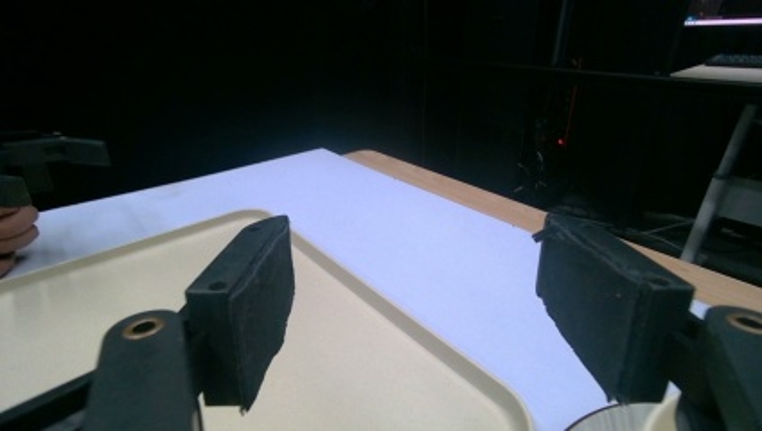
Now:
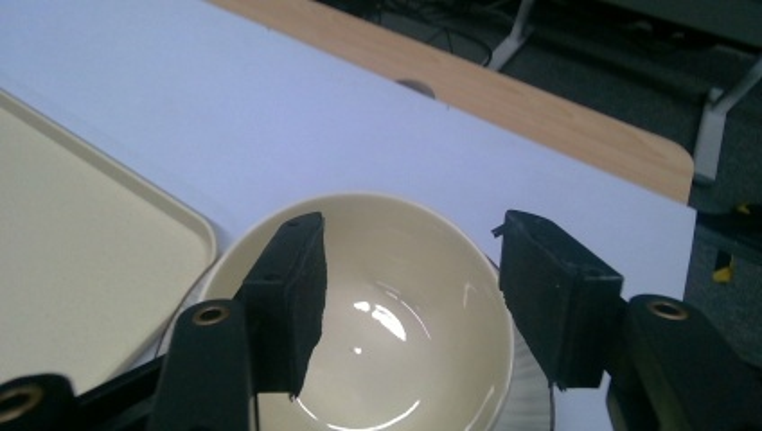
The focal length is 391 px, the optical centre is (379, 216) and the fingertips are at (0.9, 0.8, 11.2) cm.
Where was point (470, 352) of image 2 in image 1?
out of view
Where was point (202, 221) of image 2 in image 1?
[516, 398]
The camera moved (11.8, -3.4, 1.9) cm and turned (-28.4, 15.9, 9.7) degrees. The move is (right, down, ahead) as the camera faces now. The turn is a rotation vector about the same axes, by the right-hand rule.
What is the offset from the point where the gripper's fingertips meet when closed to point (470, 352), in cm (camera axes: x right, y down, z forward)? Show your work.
Match in image 1: out of view, so can't triangulate
Depth ≈ 17.8 cm
Right of the camera = (x - centre x) * depth / focal length = (470 - 379) * 17.8 / 391 = 4.1 cm
Down from the camera = (y - centre y) * depth / focal length = (352 - 216) * 17.8 / 391 = 6.2 cm
From the fingertips = (right, down, depth) - fingertips = (4.1, 6.2, 17.8) - (0.9, 0.8, 11.2) = (3.2, 5.4, 6.6) cm
Is that point where the fingertips would close? no
